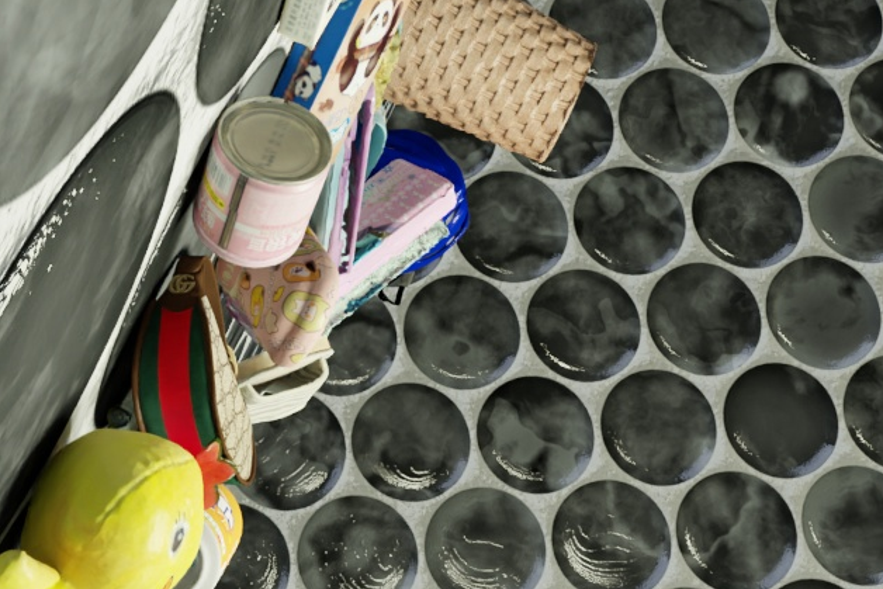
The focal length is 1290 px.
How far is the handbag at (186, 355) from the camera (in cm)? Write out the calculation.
Endpoints: (181, 255), (239, 481)
Actual size: about 15.1 cm
Size in pixels = sqrt((239 - 181)^2 + (481 - 255)^2) = 233 px
Distance from the camera = focal length * actual size / size in pixels = 1290 * 15.1 / 233 = 83.6 cm
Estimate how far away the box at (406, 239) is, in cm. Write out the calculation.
Endpoints: (399, 158), (318, 342)
Actual size: about 18.6 cm
Size in pixels = sqrt((399 - 318)^2 + (342 - 158)^2) = 201 px
Distance from the camera = focal length * actual size / size in pixels = 1290 * 18.6 / 201 = 119.4 cm
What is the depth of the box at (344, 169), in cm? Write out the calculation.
Endpoints: (370, 84), (342, 273)
Actual size: about 15.3 cm
Size in pixels = sqrt((370 - 342)^2 + (273 - 84)^2) = 191 px
Distance from the camera = focal length * actual size / size in pixels = 1290 * 15.3 / 191 = 103.3 cm
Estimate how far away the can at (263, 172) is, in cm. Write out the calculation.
Endpoints: (282, 99), (235, 265)
Actual size: about 9.8 cm
Size in pixels = sqrt((282 - 235)^2 + (265 - 99)^2) = 173 px
Distance from the camera = focal length * actual size / size in pixels = 1290 * 9.8 / 173 = 73.1 cm
